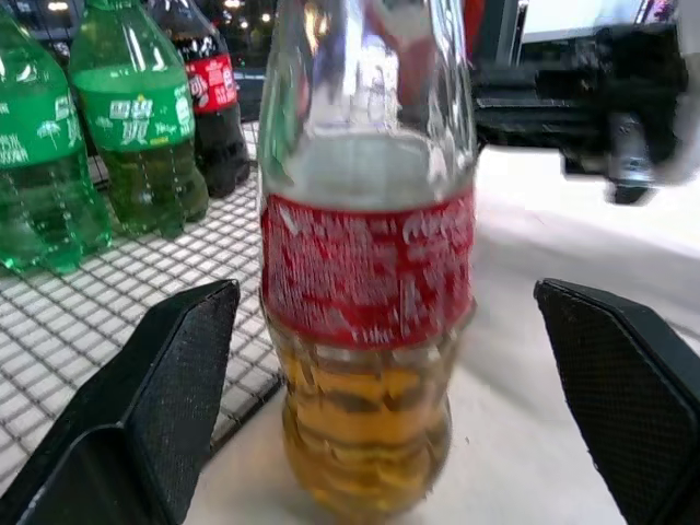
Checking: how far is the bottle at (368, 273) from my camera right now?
Estimated at 9.0 centimeters.

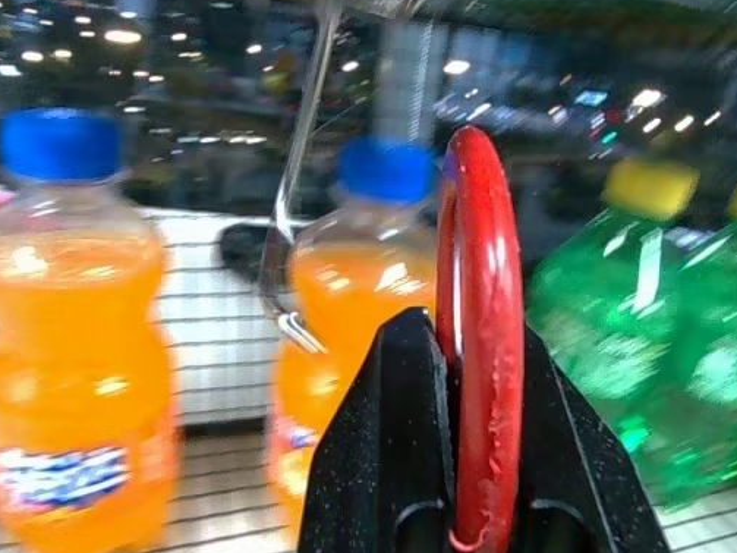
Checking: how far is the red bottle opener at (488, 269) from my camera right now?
Estimated at 5.9 centimeters.

